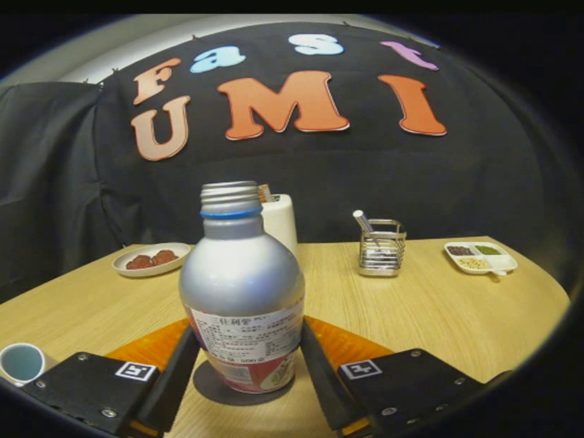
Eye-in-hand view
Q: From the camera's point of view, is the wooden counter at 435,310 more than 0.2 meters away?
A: Yes.
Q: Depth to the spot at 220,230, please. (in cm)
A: 9.9
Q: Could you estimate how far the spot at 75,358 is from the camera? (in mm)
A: 45
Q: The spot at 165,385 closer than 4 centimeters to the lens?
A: No.
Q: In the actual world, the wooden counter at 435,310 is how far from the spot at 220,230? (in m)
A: 0.318
